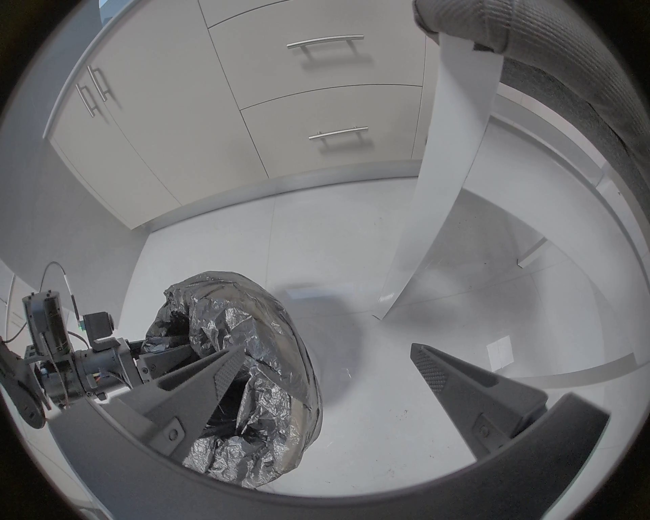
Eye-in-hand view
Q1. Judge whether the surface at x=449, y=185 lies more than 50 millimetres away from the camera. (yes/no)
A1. yes

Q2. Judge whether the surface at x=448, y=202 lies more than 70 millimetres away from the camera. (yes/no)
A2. yes

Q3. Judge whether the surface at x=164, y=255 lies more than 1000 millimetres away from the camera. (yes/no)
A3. no

